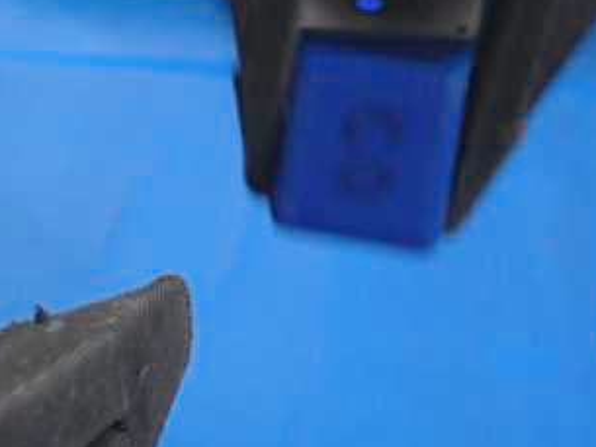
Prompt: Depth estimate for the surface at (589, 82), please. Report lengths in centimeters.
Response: Approximately 60.8 centimeters

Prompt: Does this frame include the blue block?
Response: Yep

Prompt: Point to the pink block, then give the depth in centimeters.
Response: I don't see a pink block.

